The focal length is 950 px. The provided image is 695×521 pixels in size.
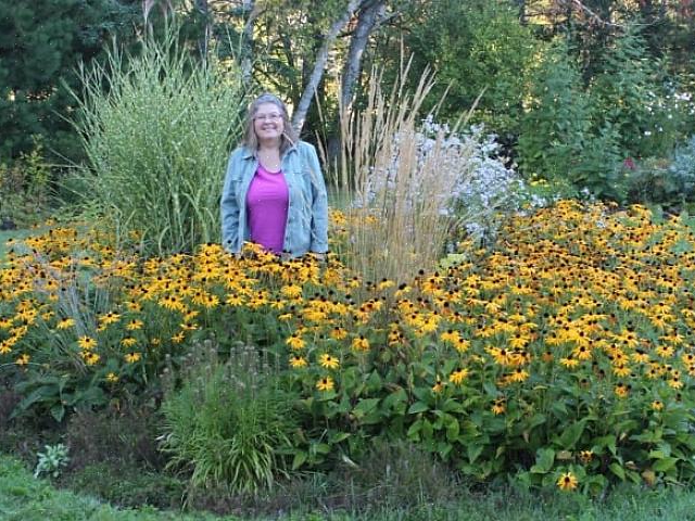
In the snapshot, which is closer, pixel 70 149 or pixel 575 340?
pixel 575 340

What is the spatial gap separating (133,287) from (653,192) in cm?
715

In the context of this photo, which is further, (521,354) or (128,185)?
(128,185)

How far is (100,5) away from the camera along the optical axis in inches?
427

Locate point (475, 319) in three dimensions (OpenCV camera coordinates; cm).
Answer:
(47, 22, 352)

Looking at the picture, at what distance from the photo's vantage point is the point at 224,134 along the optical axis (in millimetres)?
5650

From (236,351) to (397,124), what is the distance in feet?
5.44

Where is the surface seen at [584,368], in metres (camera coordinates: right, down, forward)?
(0.86, 0.39, 3.40)

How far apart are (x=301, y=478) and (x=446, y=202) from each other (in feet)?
6.82

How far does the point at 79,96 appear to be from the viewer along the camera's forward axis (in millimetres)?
10715

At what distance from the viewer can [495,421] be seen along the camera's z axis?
3334 mm

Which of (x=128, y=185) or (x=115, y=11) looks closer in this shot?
(x=128, y=185)

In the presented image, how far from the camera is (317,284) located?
4038 mm

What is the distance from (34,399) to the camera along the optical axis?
3.98 metres

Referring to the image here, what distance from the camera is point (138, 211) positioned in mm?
5421

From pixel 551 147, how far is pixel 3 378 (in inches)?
310

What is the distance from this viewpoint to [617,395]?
10.6ft

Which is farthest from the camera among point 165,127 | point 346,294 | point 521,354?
point 165,127

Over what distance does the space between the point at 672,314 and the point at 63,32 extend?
813 centimetres

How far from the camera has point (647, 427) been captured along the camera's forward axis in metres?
3.33

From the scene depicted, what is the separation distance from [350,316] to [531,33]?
12.3 metres

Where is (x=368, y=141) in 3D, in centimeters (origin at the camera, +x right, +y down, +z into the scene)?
(10, -59, 468)

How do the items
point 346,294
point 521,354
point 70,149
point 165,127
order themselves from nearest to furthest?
point 521,354
point 346,294
point 165,127
point 70,149
